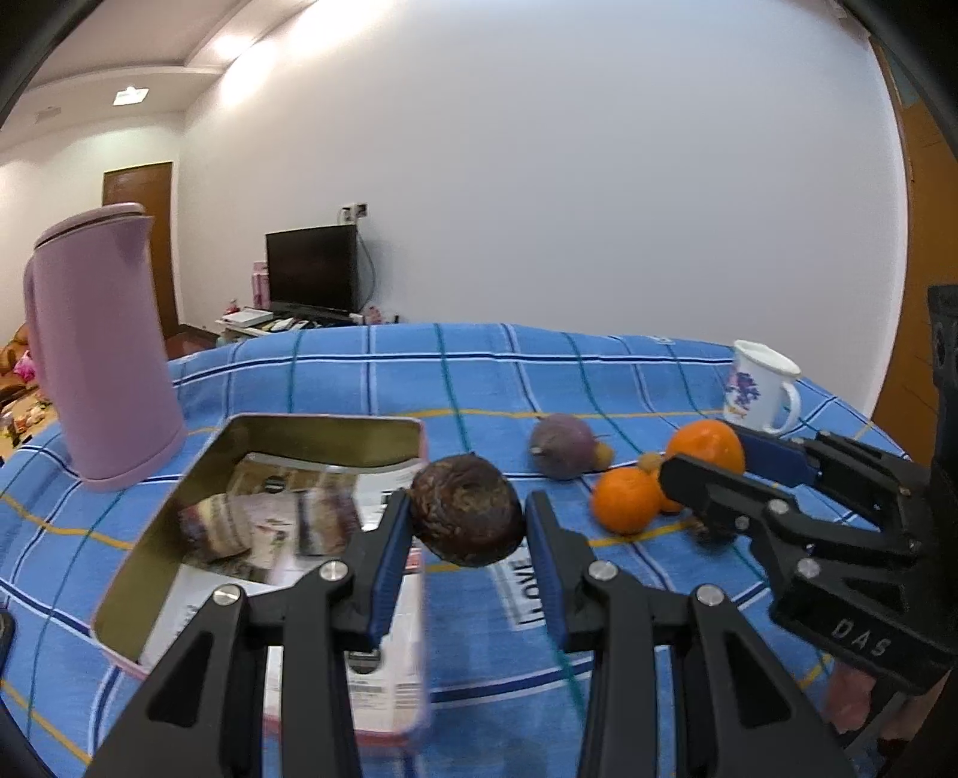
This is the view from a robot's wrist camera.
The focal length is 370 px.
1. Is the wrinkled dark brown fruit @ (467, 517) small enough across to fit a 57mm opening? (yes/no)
Yes.
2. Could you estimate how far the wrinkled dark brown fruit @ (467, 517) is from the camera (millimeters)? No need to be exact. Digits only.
103
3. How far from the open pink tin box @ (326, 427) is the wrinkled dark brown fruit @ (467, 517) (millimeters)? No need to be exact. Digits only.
174
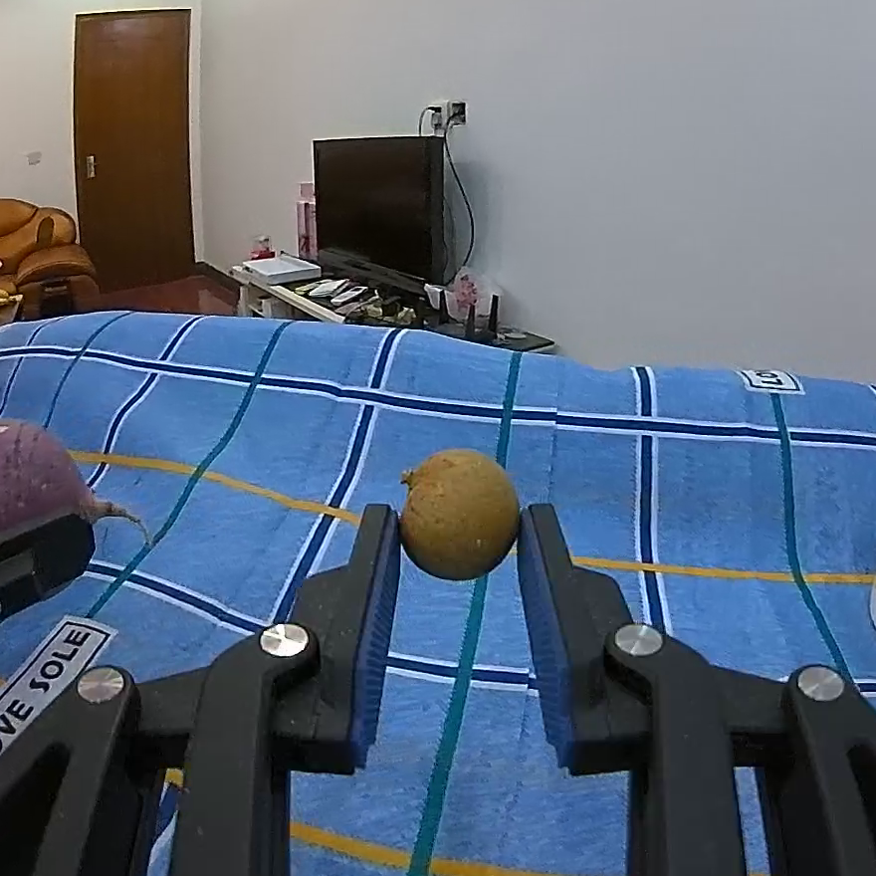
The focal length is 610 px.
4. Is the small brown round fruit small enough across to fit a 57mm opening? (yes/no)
Yes.
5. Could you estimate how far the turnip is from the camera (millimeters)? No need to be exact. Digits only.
121
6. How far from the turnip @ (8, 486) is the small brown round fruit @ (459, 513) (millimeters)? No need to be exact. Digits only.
113
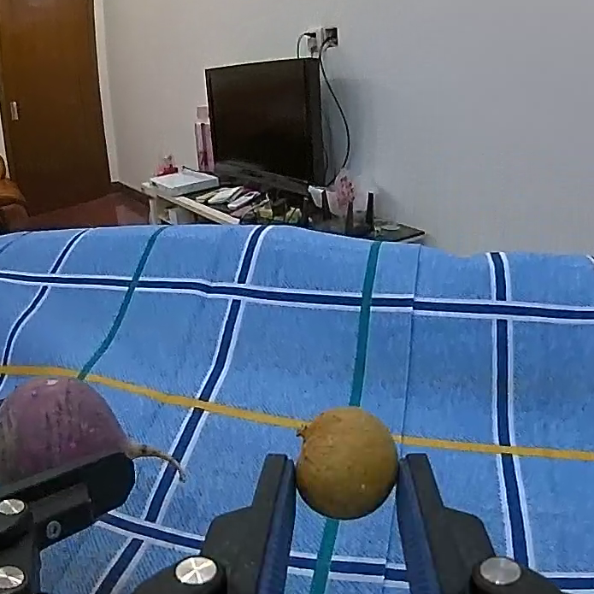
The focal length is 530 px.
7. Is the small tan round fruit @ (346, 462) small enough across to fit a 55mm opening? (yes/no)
Yes.
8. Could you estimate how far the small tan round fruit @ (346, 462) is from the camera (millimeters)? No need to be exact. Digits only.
113
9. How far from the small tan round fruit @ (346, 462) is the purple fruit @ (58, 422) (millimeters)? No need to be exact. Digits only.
89
